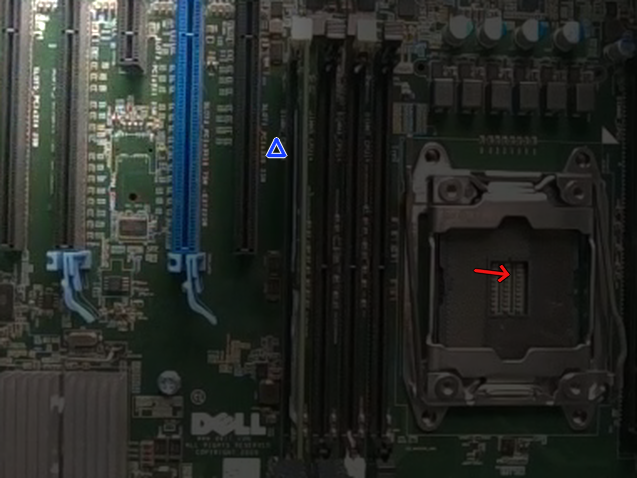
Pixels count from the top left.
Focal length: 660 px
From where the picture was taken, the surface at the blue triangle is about 23.8 centimeters away.
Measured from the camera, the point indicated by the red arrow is 24.5 centimeters away.
